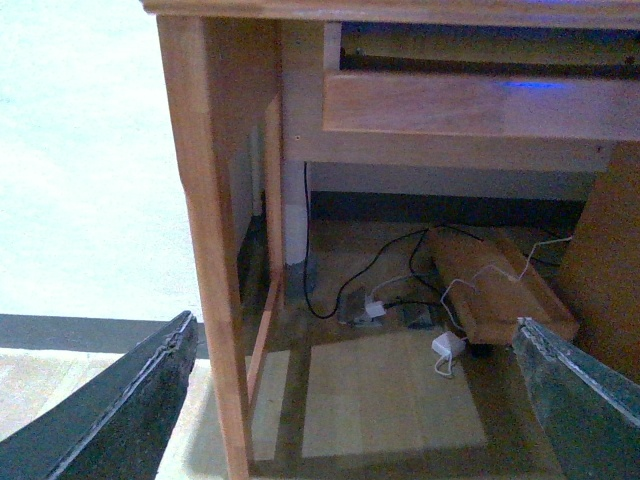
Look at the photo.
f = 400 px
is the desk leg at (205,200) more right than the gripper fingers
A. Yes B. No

B

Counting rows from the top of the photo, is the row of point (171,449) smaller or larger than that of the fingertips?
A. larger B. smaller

A

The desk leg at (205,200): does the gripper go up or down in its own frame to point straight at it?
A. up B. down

B

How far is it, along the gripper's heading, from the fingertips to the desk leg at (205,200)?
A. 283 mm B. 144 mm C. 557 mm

A

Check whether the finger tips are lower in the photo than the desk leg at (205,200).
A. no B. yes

B

